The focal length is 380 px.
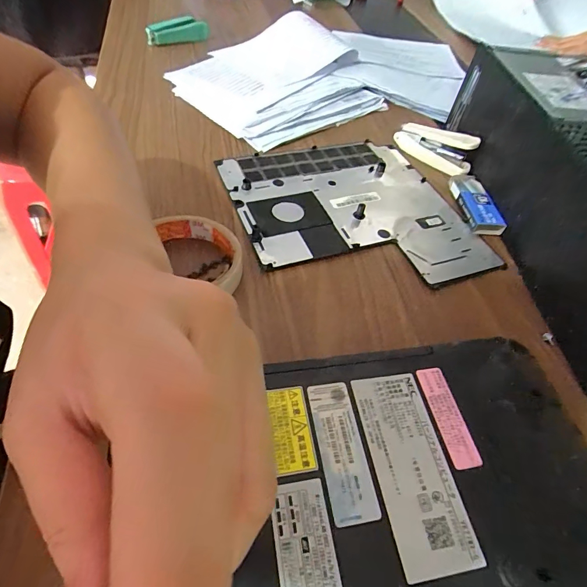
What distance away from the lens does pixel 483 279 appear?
13.14 inches

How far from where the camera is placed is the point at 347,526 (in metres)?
0.177

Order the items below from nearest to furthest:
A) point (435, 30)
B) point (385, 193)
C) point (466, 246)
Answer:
point (466, 246)
point (385, 193)
point (435, 30)

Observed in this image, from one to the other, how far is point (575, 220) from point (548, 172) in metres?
0.072

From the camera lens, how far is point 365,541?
17.4 centimetres

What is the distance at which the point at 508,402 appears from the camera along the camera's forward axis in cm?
22.6

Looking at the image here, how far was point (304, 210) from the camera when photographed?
363mm

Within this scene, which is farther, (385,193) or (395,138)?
(395,138)

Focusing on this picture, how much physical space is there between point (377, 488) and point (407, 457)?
24mm

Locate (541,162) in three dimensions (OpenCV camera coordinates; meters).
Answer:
(0.251, -0.132, 0.382)

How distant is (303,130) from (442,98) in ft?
0.931

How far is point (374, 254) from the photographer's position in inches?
13.38

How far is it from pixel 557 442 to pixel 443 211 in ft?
0.780

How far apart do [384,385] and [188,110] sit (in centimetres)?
41.8

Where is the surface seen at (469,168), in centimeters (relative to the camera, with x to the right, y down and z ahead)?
(19.6, -14.0, 42.2)

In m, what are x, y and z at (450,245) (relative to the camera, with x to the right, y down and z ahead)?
(0.145, -0.044, 0.351)

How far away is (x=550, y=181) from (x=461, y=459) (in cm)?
33.4

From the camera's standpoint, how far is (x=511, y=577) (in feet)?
0.564

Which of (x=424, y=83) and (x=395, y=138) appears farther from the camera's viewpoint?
(x=424, y=83)

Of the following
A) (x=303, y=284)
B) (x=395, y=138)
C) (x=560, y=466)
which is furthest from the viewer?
(x=395, y=138)

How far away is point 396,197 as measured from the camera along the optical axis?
39.1 cm

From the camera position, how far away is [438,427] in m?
0.211

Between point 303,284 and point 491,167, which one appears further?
point 491,167
